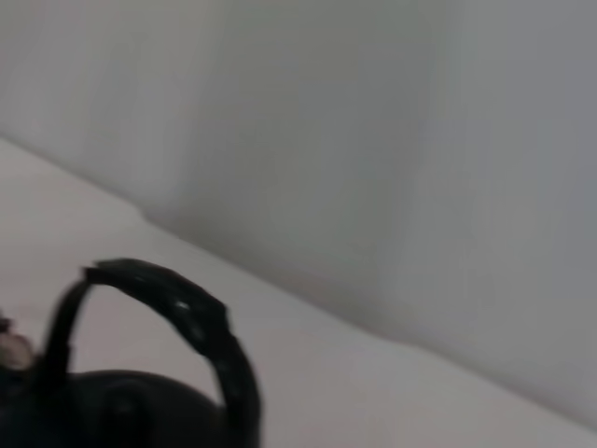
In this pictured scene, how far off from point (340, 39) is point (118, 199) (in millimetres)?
387

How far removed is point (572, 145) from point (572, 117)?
0.071 feet

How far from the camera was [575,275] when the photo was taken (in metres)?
0.468

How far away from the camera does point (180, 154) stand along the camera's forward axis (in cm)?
70.4

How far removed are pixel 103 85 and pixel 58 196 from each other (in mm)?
159

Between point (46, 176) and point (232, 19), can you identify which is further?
point (46, 176)

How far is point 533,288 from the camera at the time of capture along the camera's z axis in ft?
1.610

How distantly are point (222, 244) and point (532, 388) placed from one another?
0.371 meters

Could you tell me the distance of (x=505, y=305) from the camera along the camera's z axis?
1.669 feet

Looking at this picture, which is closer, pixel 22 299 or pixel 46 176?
pixel 22 299

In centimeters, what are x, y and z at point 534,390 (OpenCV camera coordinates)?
(20.5, 14.8, 51.0)

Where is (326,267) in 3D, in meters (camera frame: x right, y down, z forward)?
(0.024, 0.046, 0.610)

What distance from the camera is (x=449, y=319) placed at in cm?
54.2

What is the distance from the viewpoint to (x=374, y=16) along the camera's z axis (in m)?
0.536

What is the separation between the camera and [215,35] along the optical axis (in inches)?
25.40

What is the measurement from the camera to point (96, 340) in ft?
1.468

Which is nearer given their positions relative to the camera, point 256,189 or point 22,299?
point 22,299
